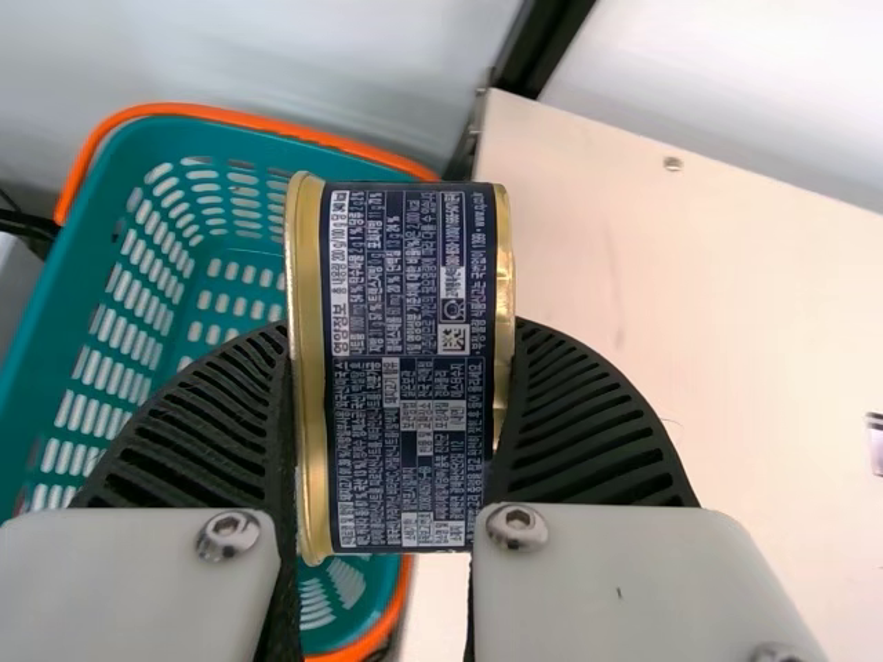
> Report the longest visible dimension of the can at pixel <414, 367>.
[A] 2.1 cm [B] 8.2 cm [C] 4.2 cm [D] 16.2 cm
[B] 8.2 cm
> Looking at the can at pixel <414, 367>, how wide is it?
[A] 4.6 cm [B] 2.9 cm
[A] 4.6 cm
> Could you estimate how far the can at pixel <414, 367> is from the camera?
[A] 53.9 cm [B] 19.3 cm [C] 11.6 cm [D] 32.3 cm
[C] 11.6 cm
